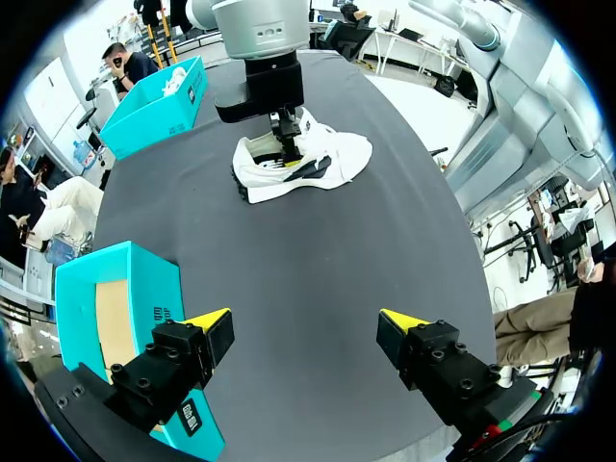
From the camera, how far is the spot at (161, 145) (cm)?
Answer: 43.5cm
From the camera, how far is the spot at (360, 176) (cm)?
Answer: 41.7cm
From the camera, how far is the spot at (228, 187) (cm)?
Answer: 39.0cm
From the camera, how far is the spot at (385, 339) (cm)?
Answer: 10.5cm
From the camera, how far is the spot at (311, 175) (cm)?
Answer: 36.3cm
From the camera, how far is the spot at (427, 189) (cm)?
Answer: 42.2cm
